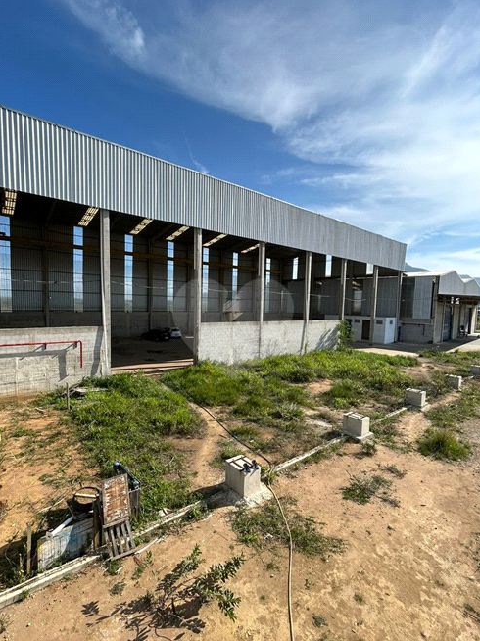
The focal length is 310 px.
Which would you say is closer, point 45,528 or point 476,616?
point 476,616

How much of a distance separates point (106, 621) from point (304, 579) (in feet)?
7.19

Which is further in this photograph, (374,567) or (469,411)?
(469,411)

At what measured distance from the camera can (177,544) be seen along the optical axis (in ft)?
13.5

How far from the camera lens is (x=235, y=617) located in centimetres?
310

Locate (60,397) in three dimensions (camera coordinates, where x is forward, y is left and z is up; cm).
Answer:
(998, 581, -249)

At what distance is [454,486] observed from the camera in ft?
19.5

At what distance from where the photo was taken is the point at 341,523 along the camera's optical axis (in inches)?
186

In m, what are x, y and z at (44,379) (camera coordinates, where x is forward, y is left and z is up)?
(10.59, 6.70, -2.04)

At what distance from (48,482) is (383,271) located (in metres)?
29.2

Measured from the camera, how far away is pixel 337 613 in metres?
3.29

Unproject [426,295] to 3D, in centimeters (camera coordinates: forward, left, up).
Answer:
(2773, -1615, 213)

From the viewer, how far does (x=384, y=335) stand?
26470 mm

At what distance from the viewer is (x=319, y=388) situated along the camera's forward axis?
12547mm

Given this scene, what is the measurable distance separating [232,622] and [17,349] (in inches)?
402

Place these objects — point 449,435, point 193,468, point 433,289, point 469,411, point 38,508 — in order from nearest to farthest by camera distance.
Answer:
point 38,508 → point 193,468 → point 449,435 → point 469,411 → point 433,289

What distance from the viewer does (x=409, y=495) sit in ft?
18.3

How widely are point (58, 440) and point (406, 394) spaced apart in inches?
426

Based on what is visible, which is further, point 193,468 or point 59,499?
point 193,468

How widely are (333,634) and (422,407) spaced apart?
908cm

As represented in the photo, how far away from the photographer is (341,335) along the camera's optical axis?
22.4m

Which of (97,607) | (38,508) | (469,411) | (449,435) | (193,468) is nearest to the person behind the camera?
(97,607)

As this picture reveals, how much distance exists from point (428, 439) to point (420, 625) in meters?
5.38
